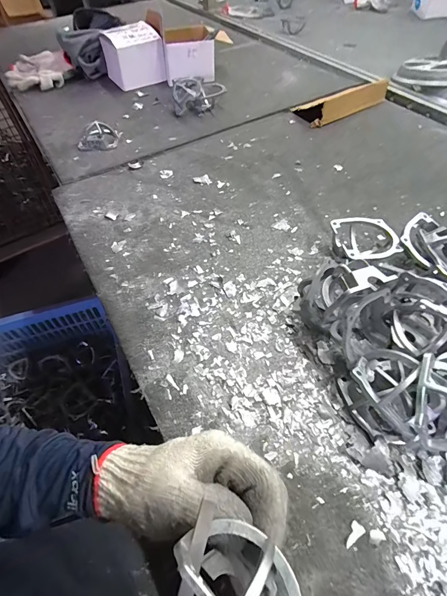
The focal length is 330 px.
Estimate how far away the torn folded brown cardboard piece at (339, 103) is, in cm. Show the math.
Opposite edges: (294, 115), (388, 82)
Real size ≈ 23.6 cm
Size in the image = √((388 − 294)² + (115 − 82)²) = 100 px
Distance = focal length × real size / size in the image = 330 × 23.6 / 100 = 77.9 cm
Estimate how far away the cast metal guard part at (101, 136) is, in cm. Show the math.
Opposite edges: (80, 138), (119, 138)
Real size ≈ 8.7 cm
Size in the image = 119 − 80 = 39 px
Distance = focal length × real size / size in the image = 330 × 8.7 / 39 = 73.6 cm
